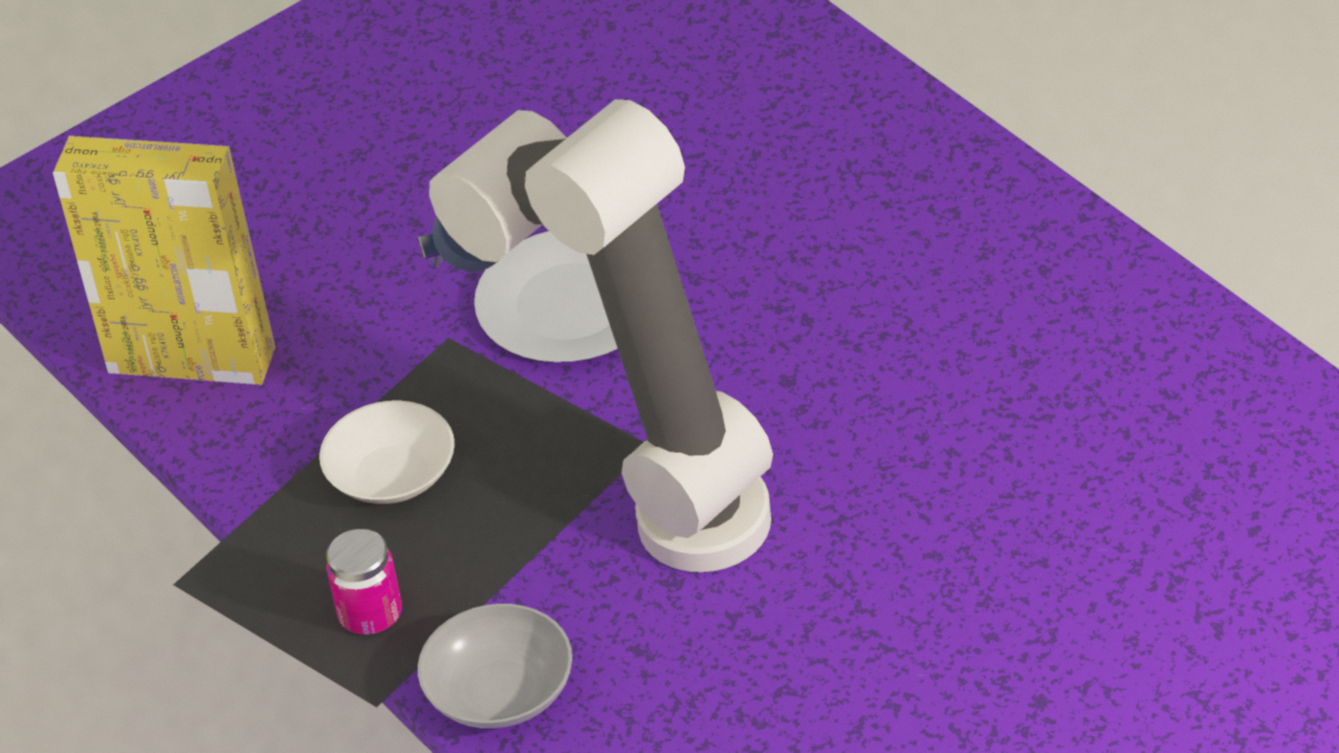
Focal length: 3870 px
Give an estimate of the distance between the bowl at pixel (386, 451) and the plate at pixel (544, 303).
0.9ft
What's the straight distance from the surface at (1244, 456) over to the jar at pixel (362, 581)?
2.9ft
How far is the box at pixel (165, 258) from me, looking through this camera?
13.1ft
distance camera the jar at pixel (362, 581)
12.4ft
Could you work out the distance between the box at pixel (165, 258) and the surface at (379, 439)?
0.9ft
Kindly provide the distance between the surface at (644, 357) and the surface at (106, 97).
7.5ft
